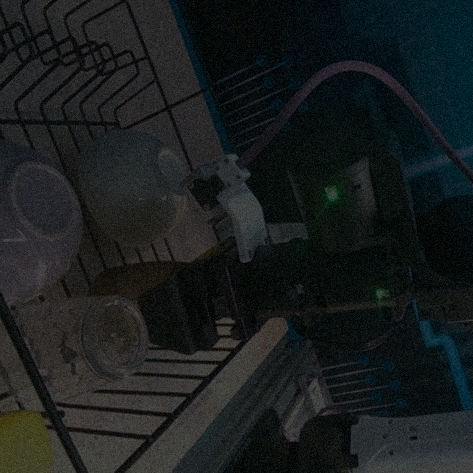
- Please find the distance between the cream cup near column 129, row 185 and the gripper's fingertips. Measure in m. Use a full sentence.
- The gap from the gripper tips to the cream cup near column 129, row 185 is around 0.356 meters.
